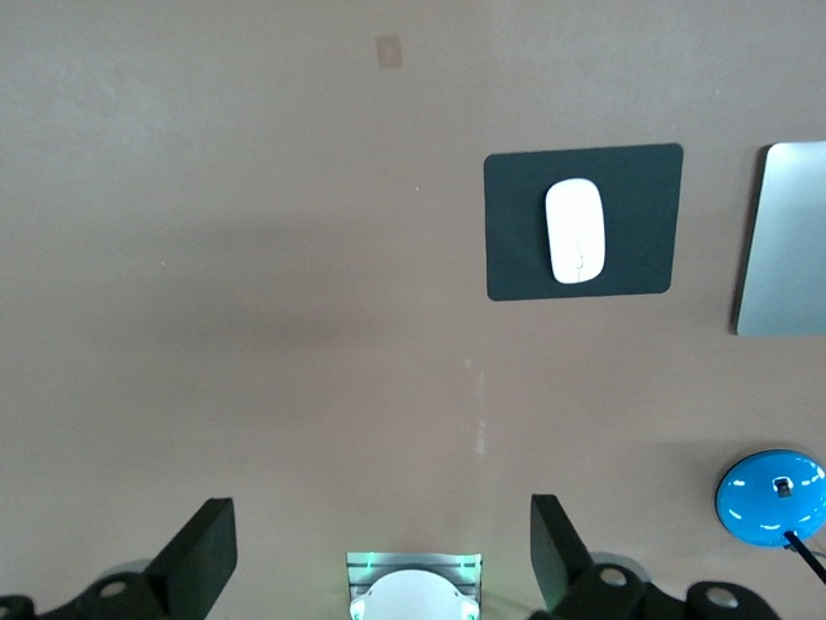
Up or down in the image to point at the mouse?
Up.

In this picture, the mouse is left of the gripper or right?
Right.

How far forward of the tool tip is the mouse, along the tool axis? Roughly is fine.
Approx. 37 cm.

